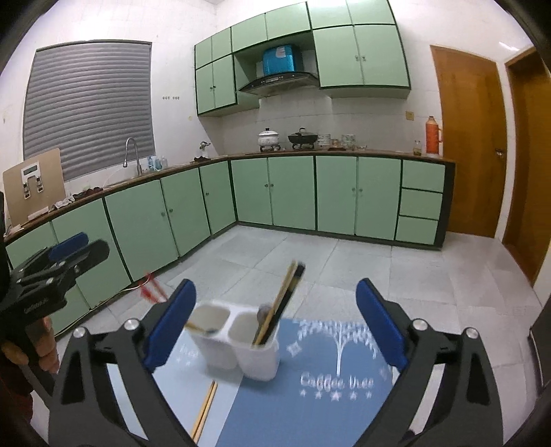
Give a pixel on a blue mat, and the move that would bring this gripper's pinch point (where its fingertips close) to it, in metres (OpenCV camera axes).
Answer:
[310,395], offset (0.055, 0.251, 0.138)

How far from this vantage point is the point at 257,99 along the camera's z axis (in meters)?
2.224

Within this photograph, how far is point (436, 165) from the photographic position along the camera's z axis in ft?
4.024

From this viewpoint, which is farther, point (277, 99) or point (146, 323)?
point (277, 99)

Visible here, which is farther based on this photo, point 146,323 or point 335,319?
point 335,319

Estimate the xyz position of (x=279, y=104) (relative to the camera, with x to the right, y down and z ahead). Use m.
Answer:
(0.029, -1.412, 2.183)

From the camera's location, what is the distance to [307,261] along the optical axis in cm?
160.5

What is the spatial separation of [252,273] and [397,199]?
1276 mm

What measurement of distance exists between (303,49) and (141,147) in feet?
6.643

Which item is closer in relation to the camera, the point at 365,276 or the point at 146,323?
the point at 146,323

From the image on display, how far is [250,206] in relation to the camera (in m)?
2.247

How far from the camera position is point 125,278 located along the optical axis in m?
1.263

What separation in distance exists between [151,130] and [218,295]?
5.868 ft

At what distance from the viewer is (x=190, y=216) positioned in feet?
5.809

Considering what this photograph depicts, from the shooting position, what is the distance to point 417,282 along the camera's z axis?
1.173 metres

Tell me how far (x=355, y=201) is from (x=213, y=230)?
1.379 meters

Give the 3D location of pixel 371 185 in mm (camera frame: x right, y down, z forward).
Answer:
(765, -318, 1567)

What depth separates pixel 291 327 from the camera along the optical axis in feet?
1.387

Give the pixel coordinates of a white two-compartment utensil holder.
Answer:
(238, 340)
